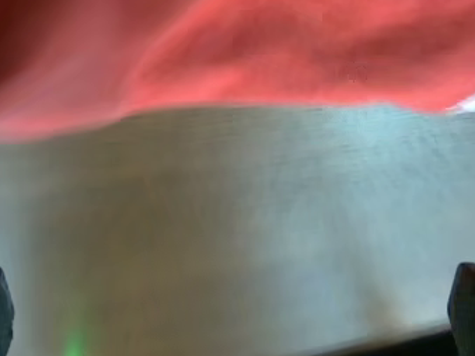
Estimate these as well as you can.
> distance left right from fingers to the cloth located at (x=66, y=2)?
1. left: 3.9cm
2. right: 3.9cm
1.
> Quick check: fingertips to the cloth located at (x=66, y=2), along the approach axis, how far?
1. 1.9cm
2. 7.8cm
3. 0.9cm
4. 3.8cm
4.
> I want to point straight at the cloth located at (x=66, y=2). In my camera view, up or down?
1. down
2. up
2.
